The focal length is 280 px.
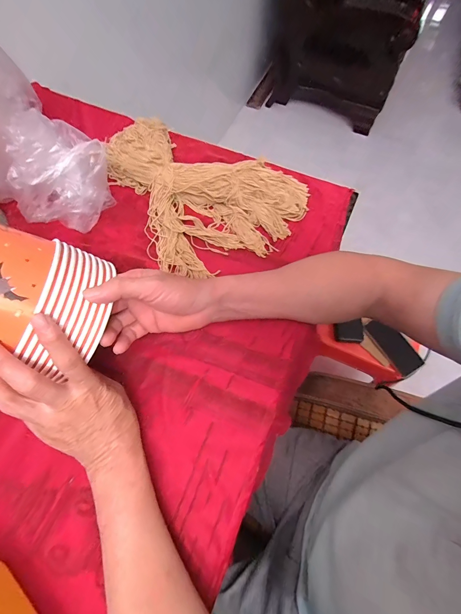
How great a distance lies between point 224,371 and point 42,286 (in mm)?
243

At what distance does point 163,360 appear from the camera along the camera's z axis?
400mm

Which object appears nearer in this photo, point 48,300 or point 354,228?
point 48,300

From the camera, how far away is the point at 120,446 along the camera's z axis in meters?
0.31

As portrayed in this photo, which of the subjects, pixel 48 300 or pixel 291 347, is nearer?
pixel 48 300

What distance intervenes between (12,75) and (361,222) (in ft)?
5.02

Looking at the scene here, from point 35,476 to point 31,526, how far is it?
2.07 inches

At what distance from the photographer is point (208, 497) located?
0.34m

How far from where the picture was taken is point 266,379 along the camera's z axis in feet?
1.29

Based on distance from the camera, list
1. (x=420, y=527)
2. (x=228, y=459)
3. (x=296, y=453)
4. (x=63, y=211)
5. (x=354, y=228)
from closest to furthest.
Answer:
(x=420, y=527), (x=228, y=459), (x=63, y=211), (x=296, y=453), (x=354, y=228)

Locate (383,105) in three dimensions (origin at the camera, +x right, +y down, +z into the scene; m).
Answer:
(0.852, -1.125, 1.554)

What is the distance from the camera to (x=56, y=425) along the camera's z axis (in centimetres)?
29.0

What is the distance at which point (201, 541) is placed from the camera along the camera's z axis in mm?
318

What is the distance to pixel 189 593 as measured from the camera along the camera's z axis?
0.28 metres

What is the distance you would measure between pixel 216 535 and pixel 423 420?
10.71 inches

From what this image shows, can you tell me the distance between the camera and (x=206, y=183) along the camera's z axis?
1.603 ft

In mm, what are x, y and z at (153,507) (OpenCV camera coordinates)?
(-85, 221, 308)

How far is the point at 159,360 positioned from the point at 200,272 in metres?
0.15

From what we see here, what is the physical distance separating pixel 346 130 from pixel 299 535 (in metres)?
2.07

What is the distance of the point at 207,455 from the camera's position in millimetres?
357

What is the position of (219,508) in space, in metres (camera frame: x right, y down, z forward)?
(-0.013, 0.240, 0.332)

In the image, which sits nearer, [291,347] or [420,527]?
[420,527]

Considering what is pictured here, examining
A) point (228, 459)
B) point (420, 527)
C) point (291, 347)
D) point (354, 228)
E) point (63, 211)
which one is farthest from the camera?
point (354, 228)
